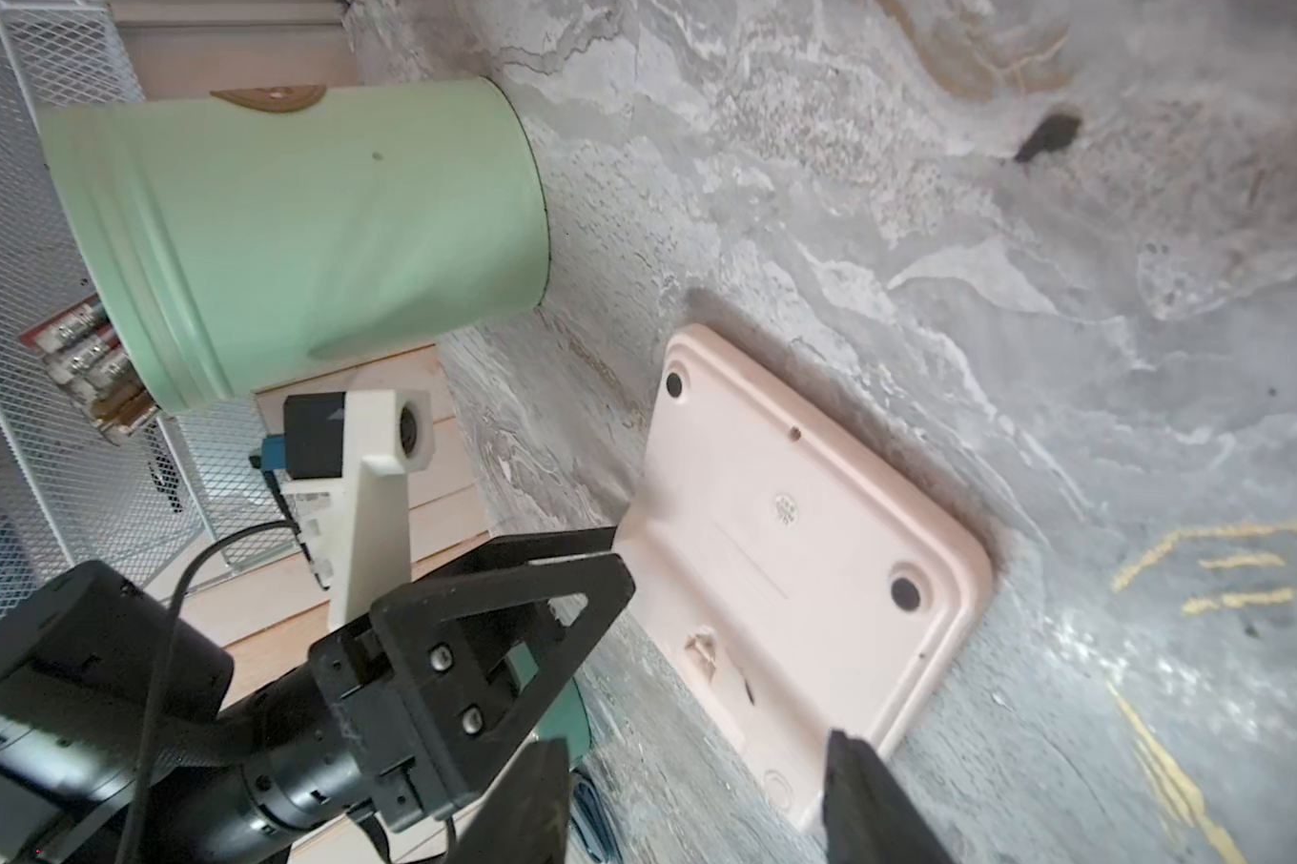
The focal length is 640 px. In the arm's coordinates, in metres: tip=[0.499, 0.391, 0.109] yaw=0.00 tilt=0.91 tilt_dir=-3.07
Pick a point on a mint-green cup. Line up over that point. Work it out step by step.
Mint-green cup: at (298, 238)
Going straight down, the gripper lands at: (1026, 521)
Gap right in the picture ≈ -0.225 m
Gap up in the picture ≈ 0.024 m
Picture right, in the arm's axes = (cos(yaw), sin(yaw)) = (cos(0.00), sin(0.00)) = (1.000, 0.000)
Picture up, in the arm's axes = (-sin(yaw), cos(yaw)) = (0.000, 1.000)
Move = gap right * picture right + gap up * picture up = -0.225 * (1.000, 0.000) + 0.024 * (0.000, 1.000) = (-0.225, 0.024) m
Target = tip + move = (0.499, 0.391) + (-0.225, 0.024) = (0.274, 0.415) m
Distance to move = sqrt((-0.225)^2 + 0.024^2) = 0.226 m
Lined up before moving (within 0.02 m)? 0.226 >= 0.02, so no
